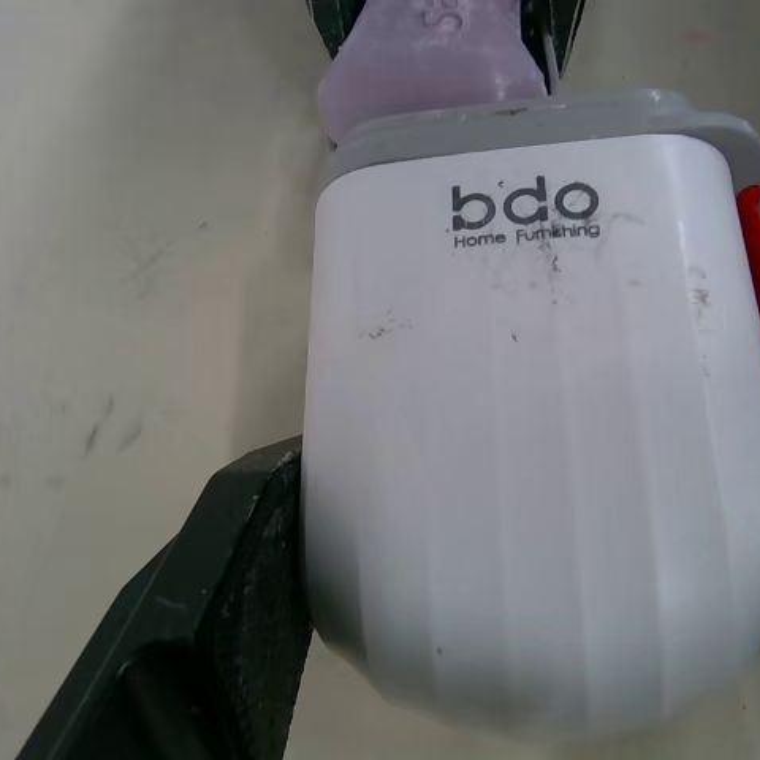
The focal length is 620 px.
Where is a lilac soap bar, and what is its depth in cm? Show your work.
Pixel: (412, 56)
Endpoints: (325, 77), (519, 33)
Apparent span = √((519 - 325)² + (77 - 33)²) = 199 px
True span ≈ 4.0 cm
Depth = focal length × true span / apparent span = 620 × 4.0 / 199 = 12.5 cm
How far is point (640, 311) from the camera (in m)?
0.075
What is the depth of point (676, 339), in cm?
7.3
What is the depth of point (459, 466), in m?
0.071
